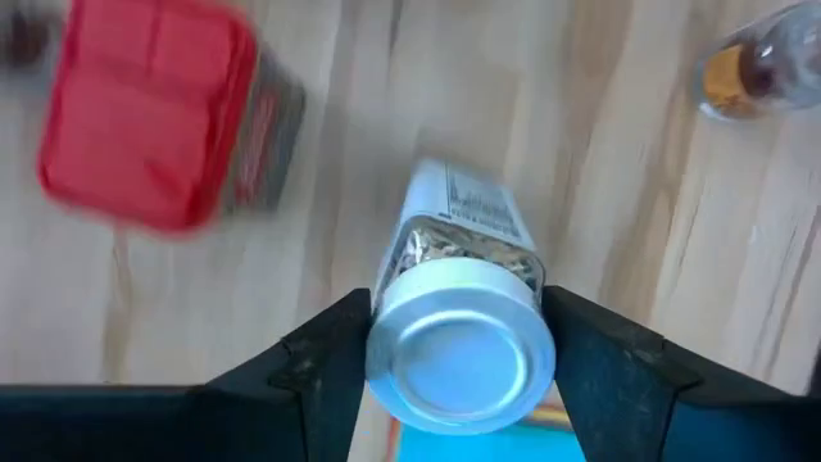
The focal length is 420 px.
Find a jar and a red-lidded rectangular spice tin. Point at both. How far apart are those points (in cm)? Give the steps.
Jar: pixel (459, 363), depth ≈ 9.5 cm
Red-lidded rectangular spice tin: pixel (175, 114), depth ≈ 10.4 cm
Offset in the image plane ≈ 9.3 cm
Depth offset = 10.4 - 9.5 = 0.9 cm
Distance = √(offset in the image plane² + depth offset²) = √(9.3² + 0.9²) = 9.3 cm
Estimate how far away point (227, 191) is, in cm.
12.1
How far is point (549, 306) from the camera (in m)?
0.098
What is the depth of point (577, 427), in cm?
8.6
